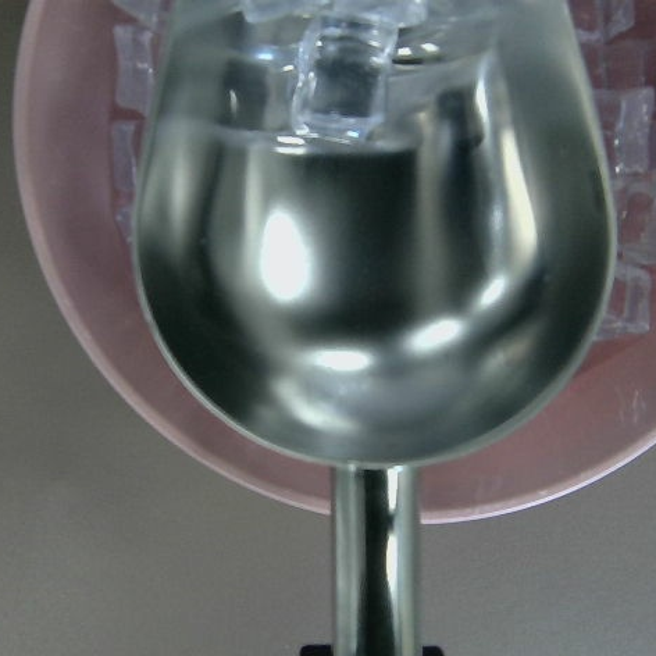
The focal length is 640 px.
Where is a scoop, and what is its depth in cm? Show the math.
Pixel: (374, 295)
Endpoints: (156, 335), (594, 332)
Size in pixels = √((594 - 156)² + (335 - 332)²) = 438 px
True size ≈ 9.0 cm
Distance = focal length · true size / size in pixels = 640 · 9.0 / 438 = 13.2 cm
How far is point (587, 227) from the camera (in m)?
0.140
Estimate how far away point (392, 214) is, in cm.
14.1
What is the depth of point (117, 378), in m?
0.163
